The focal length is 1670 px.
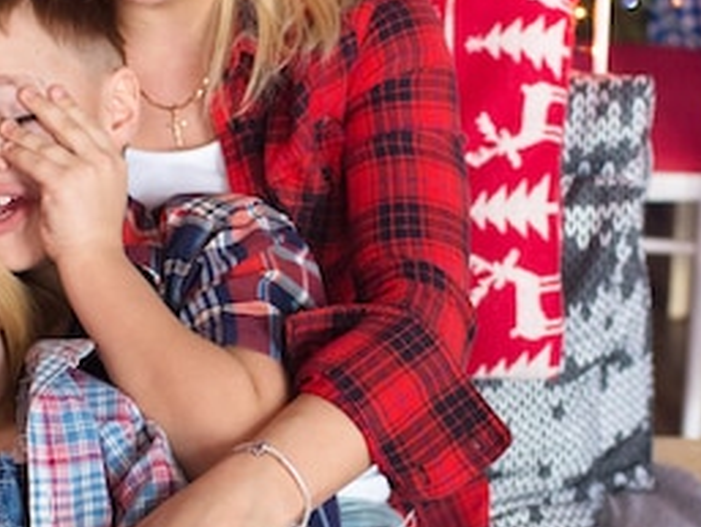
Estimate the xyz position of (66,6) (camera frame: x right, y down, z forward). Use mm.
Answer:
(-240, -217, 1422)

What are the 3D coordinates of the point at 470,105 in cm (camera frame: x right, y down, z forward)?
(12, -16, 165)

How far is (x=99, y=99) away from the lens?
1.41m

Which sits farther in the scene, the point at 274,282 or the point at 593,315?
the point at 593,315

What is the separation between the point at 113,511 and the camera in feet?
4.09

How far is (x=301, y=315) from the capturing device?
1.34m

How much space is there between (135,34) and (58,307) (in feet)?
0.93

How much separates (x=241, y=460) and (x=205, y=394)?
77mm

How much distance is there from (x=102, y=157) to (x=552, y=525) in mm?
669

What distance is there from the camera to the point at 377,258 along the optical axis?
1411 mm

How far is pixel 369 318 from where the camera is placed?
1.34 metres

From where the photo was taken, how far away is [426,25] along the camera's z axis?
1502 millimetres

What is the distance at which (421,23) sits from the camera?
150 cm

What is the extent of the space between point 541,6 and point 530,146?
140 millimetres

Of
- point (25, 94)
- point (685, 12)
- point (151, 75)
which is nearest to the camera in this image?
point (25, 94)

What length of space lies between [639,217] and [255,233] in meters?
0.55

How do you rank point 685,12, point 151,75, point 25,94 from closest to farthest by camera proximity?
point 25,94 → point 151,75 → point 685,12

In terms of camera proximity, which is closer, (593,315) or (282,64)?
(282,64)

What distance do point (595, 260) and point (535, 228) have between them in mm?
127

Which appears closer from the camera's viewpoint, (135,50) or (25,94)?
(25,94)

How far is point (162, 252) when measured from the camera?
139 cm

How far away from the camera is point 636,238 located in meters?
1.75

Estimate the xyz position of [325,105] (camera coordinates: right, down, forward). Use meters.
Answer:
(-0.02, -0.14, 1.46)
